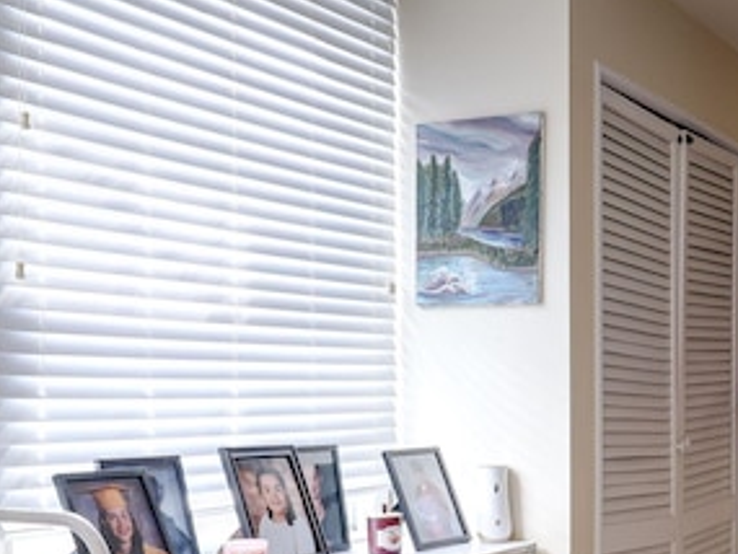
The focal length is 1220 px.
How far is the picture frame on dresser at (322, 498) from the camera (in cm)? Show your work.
Edges: (313, 444), (346, 551)
True size: about 27.8 cm
Size in pixels = sqrt((346 - 313)^2 + (551 - 444)^2) = 112 px
Distance = focal length * true size / size in pixels = 1220 * 27.8 / 112 = 302.8 cm
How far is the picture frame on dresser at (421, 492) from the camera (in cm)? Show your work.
Edges: (406, 448), (442, 548)
True size: about 27.7 cm
Size in pixels = sqrt((442 - 406)^2 + (548 - 448)^2) = 106 px
Distance = focal length * true size / size in pixels = 1220 * 27.7 / 106 = 318.8 cm
